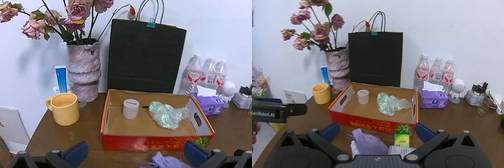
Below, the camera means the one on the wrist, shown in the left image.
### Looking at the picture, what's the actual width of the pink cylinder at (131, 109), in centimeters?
5.4 cm.

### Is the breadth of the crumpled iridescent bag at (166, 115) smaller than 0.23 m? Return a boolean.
True

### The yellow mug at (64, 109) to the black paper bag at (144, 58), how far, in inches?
12.1 in.

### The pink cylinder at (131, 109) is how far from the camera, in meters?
0.503 m.

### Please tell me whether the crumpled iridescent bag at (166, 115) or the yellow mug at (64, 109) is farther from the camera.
The crumpled iridescent bag.

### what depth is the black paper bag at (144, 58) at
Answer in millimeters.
493 mm.

